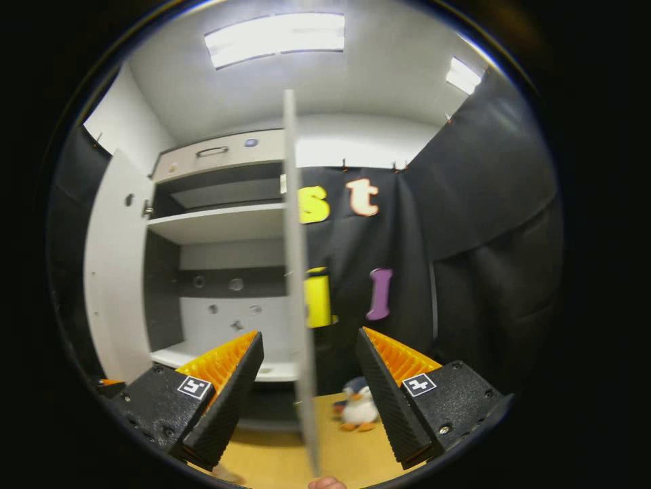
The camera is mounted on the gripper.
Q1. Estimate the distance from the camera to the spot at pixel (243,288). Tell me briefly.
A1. 71.1 centimeters, roughly.

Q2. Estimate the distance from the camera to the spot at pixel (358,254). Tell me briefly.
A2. 97.0 centimeters, roughly.

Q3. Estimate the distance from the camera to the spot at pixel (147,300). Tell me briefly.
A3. 45.3 centimeters, roughly.

